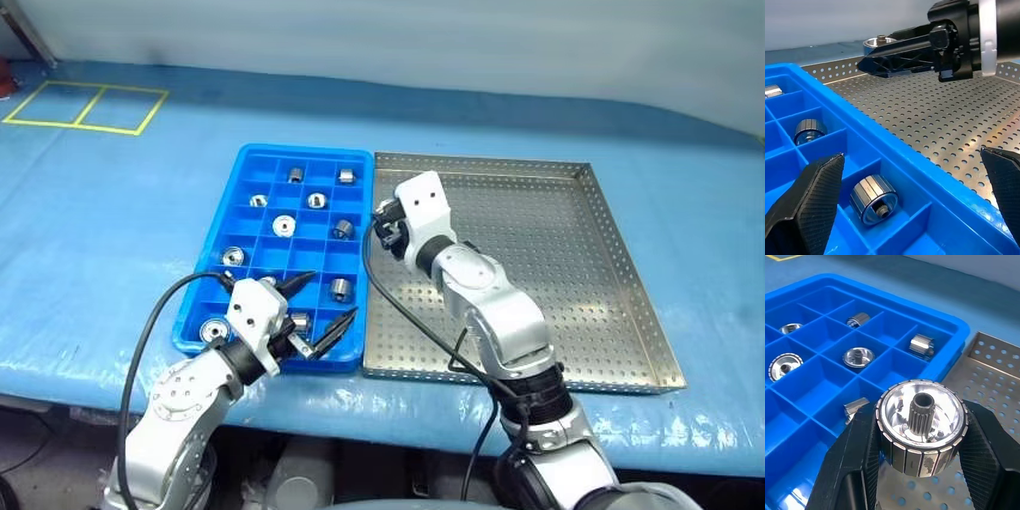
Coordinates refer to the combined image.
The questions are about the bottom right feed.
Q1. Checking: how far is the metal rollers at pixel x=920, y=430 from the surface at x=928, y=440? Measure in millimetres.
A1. approximately 5mm

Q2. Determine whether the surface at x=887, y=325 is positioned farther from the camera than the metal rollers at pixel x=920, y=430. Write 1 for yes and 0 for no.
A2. 1

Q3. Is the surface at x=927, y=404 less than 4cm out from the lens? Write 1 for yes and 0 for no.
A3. 0

